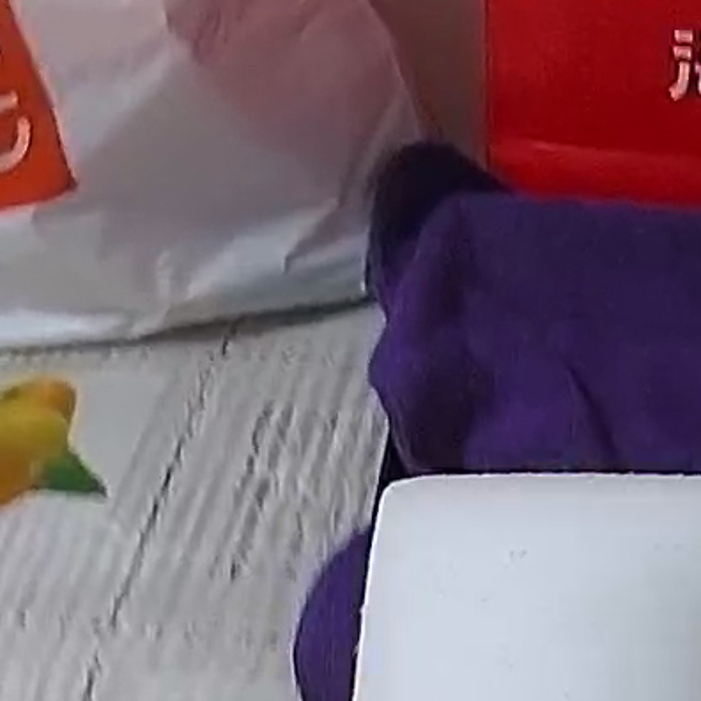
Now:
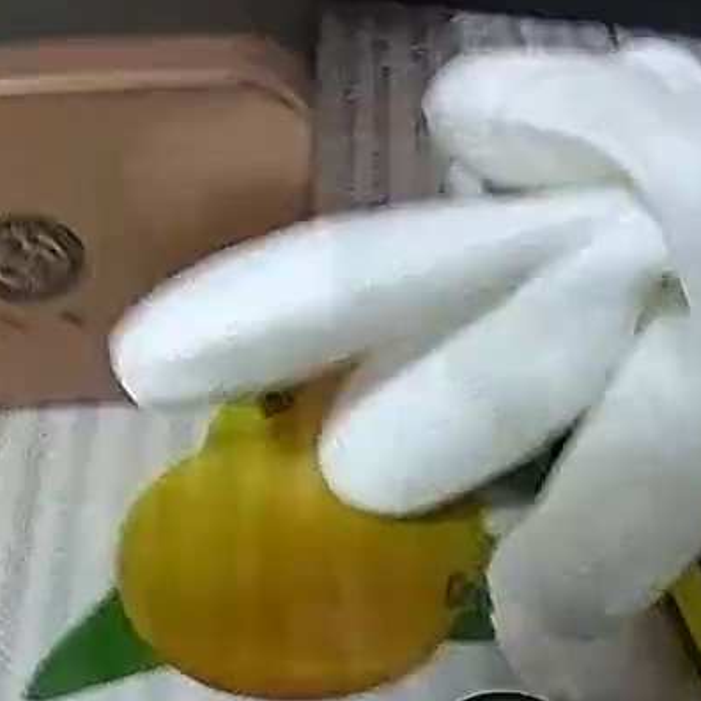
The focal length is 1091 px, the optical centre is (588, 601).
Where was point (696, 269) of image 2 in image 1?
out of view
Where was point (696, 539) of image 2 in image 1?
out of view
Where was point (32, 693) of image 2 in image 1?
out of view
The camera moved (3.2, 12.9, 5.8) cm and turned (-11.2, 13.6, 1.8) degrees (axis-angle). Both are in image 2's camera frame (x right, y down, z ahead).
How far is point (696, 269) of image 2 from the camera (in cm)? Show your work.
In image 1: out of view, so can't triangulate
Depth by eye ≈ 11.9 cm
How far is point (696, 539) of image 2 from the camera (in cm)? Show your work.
In image 1: out of view, so can't triangulate
Depth by eye ≈ 12.9 cm
